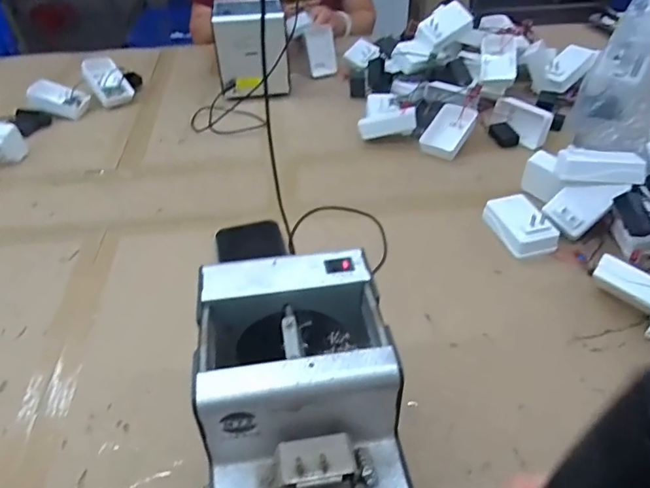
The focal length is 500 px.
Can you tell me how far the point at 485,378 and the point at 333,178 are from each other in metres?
0.373

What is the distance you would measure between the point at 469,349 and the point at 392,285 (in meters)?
0.110

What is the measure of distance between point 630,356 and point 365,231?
30.8 cm

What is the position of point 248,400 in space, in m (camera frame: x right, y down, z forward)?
(-0.044, 0.091, 0.289)

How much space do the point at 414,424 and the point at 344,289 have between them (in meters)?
0.153

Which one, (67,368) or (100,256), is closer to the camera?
(67,368)

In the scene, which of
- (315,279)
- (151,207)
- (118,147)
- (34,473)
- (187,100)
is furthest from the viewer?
(187,100)

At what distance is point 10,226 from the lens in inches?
25.39

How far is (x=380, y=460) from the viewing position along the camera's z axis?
1.060ft

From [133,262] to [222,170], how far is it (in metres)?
0.209

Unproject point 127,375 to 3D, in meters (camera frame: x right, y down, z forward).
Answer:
(-0.186, 0.123, 0.467)

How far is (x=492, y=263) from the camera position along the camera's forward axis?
0.579 metres

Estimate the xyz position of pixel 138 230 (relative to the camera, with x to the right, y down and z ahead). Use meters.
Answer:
(-0.237, -0.017, 0.635)

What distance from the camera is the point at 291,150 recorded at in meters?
0.765

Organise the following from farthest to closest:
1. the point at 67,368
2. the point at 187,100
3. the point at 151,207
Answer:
the point at 187,100 > the point at 151,207 > the point at 67,368

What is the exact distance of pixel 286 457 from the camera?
0.993 ft

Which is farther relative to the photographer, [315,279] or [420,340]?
[420,340]

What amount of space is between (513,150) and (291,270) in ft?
1.789

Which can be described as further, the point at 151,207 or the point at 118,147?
the point at 118,147

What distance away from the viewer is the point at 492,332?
1.635 ft

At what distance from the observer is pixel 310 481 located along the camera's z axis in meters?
0.291

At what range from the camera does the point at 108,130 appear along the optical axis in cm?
84.9

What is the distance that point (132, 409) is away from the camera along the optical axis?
44.3 centimetres
